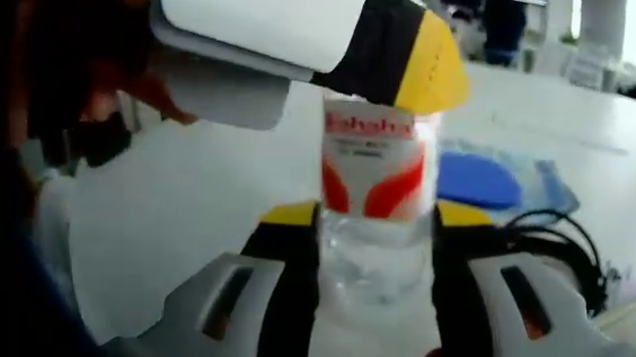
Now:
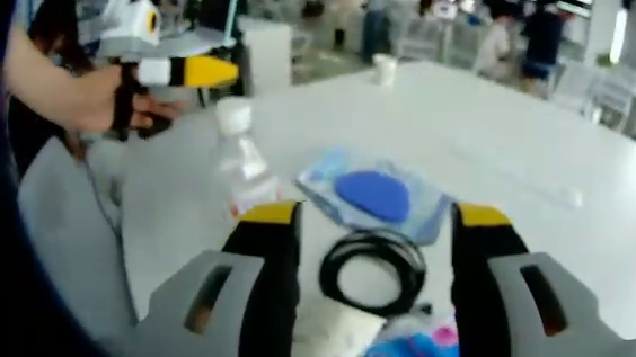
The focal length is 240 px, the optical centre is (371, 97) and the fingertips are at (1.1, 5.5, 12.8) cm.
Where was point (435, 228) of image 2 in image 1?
[565, 193]
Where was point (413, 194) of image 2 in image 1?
[512, 169]
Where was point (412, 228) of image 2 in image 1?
[538, 201]
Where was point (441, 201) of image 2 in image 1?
[539, 167]
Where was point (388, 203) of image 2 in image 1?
[496, 185]
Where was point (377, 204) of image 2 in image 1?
[486, 190]
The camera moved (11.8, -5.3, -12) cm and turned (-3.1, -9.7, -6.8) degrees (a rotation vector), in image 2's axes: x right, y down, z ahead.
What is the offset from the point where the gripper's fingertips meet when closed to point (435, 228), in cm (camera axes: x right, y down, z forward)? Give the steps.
Match in image 1: (565, 193)
Lens distortion: too large to triangulate
Estimated depth ~ 25.0 cm
Right of the camera ~ 7.5 cm
Down from the camera ~ 15.7 cm
Offset = (right, down, depth) - fingertips = (7.5, 15.7, 25.0) - (1.1, 5.5, 12.8) = (6.4, 10.2, 12.2) cm
Between the fingers? no
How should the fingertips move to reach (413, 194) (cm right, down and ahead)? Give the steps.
Match in image 1: (512, 169)
Lens distortion: too large to triangulate
Estimated depth ~ 31.7 cm
Right of the camera ~ 5.8 cm
Down from the camera ~ 13.7 cm
Offset = (right, down, depth) - fingertips = (5.8, 13.7, 31.7) - (1.1, 5.5, 12.8) = (4.7, 8.2, 18.9) cm
Between the fingers? no
